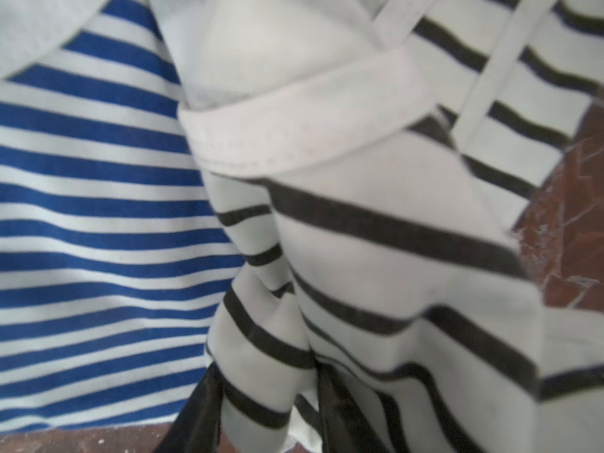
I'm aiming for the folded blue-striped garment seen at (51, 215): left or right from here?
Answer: left
